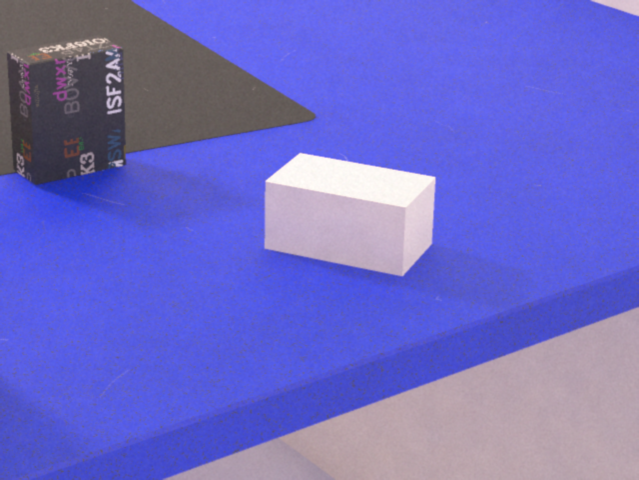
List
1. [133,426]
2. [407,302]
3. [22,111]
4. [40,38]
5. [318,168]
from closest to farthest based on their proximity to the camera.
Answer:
[133,426] < [407,302] < [318,168] < [22,111] < [40,38]

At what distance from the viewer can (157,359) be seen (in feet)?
2.815

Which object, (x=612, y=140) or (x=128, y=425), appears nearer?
(x=128, y=425)

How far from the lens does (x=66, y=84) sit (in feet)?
3.458

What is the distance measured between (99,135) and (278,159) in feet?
0.406

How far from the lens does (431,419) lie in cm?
185.0

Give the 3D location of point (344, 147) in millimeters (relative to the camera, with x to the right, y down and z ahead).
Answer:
(18, -64, 1146)

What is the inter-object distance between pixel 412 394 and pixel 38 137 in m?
0.895

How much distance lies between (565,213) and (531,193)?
1.45 inches

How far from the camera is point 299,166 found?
993 mm

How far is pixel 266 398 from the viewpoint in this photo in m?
0.828

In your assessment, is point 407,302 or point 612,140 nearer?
point 407,302

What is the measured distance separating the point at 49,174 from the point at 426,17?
48.2 cm

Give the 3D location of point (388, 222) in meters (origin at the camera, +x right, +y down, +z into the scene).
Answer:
(0.040, -0.010, 0.948)

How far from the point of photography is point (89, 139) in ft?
3.538

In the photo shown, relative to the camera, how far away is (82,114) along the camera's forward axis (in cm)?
106.9

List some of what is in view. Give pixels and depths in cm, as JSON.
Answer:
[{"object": "block", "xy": [349, 213], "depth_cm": 95.6}]

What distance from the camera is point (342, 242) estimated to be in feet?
3.165
